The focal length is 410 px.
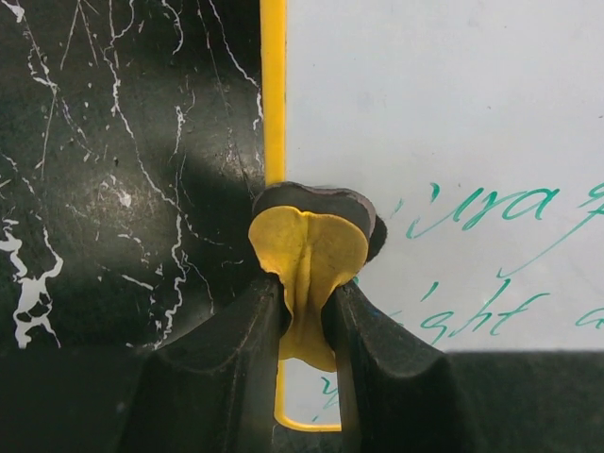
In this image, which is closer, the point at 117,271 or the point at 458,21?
the point at 458,21

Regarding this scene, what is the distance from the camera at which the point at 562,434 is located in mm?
29

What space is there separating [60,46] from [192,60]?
0.066 m

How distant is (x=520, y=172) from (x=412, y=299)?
6.2 cm

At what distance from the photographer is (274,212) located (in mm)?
119

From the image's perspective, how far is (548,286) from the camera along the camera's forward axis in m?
0.161

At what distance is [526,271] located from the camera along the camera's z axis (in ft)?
0.509

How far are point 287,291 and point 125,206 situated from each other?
0.133m

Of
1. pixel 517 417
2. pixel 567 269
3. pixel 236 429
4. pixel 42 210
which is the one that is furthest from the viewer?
pixel 42 210

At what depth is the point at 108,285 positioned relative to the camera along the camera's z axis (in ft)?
0.700

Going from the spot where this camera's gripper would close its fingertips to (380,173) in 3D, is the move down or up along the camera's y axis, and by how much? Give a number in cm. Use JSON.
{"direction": "up", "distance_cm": 3.6}

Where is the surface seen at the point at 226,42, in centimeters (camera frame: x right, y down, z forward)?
(-4.5, -11.0, 24.7)

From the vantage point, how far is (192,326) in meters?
0.230

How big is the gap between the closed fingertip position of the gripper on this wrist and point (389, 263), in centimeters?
3.1

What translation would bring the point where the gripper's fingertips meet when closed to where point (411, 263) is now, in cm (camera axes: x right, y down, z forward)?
(3.9, -0.5, 0.1)

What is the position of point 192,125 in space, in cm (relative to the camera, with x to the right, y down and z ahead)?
(-6.2, -5.8, 23.6)

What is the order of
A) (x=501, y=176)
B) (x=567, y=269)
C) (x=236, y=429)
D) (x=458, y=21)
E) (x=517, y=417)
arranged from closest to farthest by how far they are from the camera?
(x=517, y=417) → (x=236, y=429) → (x=458, y=21) → (x=501, y=176) → (x=567, y=269)

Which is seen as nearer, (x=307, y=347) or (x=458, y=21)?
(x=458, y=21)

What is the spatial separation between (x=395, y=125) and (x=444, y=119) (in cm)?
1.5

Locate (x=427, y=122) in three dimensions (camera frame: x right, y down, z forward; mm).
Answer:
(37, -31, 120)

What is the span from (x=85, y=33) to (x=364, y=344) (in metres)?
0.223

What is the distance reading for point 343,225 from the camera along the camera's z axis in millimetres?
115

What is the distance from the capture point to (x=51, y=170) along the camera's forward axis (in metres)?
0.206

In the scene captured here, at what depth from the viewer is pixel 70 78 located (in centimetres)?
21.2

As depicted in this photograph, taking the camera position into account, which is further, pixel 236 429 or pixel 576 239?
pixel 576 239

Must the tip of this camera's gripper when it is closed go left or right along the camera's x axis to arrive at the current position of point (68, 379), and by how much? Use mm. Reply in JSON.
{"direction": "left", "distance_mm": 20}

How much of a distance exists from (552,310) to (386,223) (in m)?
0.091
